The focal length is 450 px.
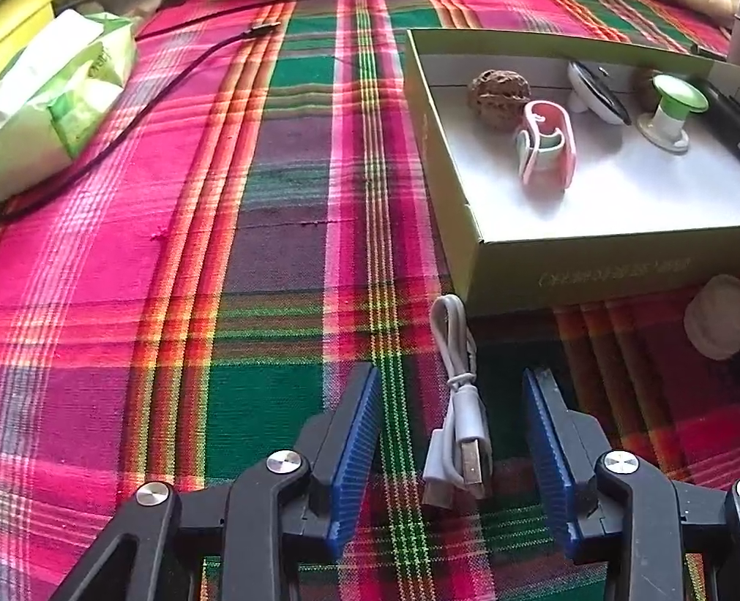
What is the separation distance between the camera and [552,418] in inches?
3.59

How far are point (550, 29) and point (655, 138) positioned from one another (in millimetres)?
144

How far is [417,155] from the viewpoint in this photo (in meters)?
0.19

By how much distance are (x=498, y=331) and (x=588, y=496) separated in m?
0.07

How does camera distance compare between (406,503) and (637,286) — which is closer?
(406,503)

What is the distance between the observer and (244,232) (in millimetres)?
168

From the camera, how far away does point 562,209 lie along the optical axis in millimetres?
166

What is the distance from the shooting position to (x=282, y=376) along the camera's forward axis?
13.5cm

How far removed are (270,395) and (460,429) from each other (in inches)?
2.26

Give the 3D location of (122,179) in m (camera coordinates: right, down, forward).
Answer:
(-0.123, -0.055, 0.191)

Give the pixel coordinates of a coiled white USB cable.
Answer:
[460,409]

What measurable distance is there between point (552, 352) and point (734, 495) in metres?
0.08

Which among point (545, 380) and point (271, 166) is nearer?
point (545, 380)

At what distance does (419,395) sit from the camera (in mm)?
130

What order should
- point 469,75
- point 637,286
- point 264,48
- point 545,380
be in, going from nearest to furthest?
point 545,380, point 637,286, point 469,75, point 264,48

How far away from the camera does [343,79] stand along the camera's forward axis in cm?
22.9

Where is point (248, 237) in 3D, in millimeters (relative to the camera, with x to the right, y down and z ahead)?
(-47, -23, 167)

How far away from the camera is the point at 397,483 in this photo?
0.380 feet

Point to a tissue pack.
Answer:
(41, 101)
